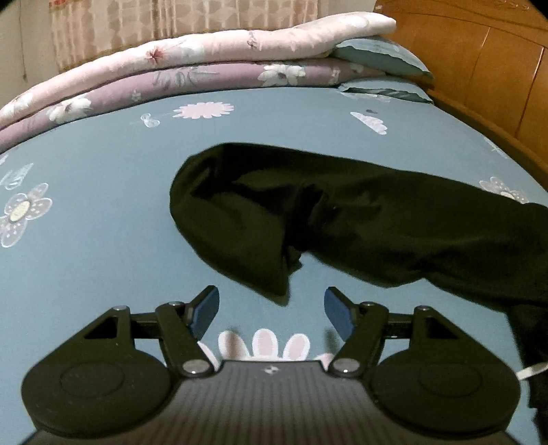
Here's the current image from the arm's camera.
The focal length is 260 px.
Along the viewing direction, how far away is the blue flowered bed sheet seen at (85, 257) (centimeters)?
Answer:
Approximately 22.7 cm
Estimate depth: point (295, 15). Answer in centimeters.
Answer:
Approximately 168.7 cm
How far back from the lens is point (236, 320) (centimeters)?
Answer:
Approximately 19.1 cm
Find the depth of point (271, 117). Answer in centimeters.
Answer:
Approximately 51.4 cm
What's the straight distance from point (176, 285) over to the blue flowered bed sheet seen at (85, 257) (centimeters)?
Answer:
Approximately 12.3 cm
